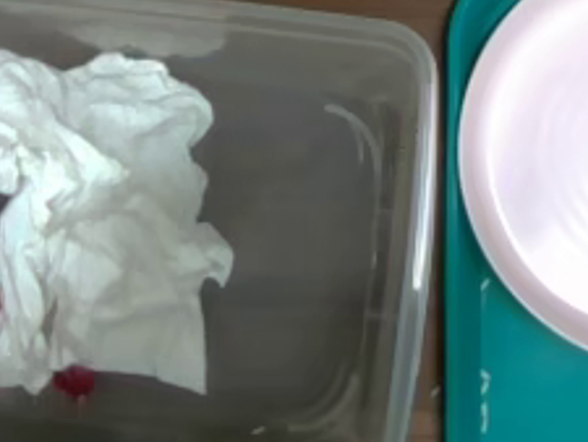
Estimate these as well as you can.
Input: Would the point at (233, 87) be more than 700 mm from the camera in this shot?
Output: nope
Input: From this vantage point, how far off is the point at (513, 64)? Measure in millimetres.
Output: 370 mm
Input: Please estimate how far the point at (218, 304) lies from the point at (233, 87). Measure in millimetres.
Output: 99 mm
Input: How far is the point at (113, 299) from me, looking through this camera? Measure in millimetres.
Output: 344 mm
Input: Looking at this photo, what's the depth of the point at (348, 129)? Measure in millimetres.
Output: 389 mm
